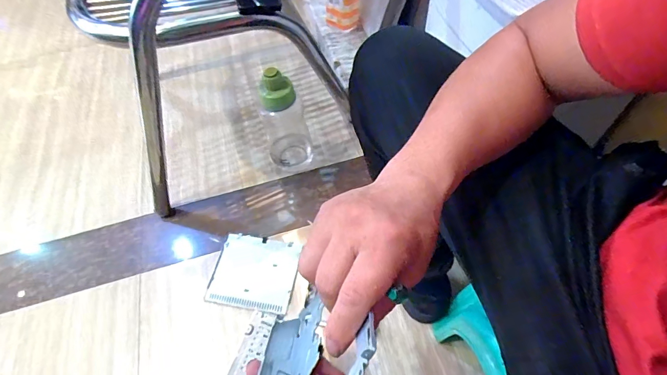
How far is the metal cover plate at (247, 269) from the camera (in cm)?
78.3
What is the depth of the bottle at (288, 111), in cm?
83.1
